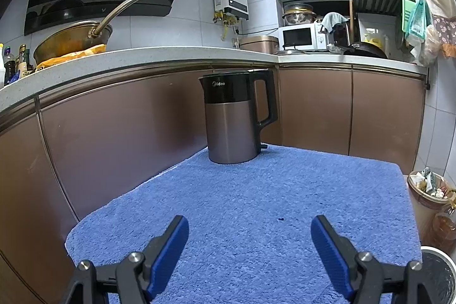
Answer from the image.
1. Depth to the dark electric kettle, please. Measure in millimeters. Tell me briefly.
Maybe 487 millimeters.
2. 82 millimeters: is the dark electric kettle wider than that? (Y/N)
Y
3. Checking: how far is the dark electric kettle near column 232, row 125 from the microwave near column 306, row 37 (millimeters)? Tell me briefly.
They're about 1364 millimeters apart.
